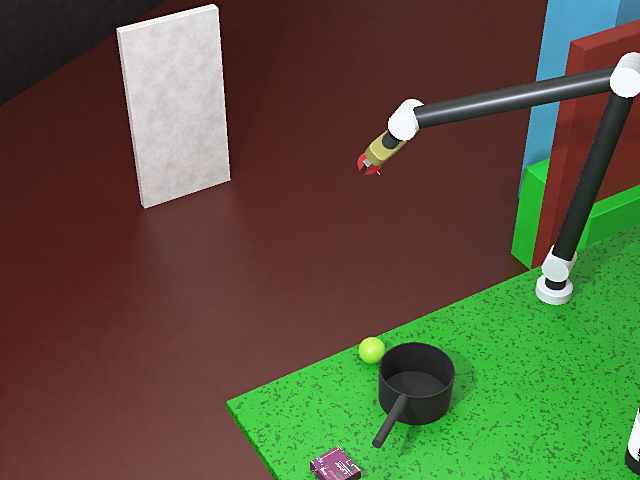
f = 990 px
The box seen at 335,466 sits 2.10 meters from the camera.
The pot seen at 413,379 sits 2.32 meters from the camera.
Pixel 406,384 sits 2.31 meters from the camera.
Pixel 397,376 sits 2.33 meters from the camera.
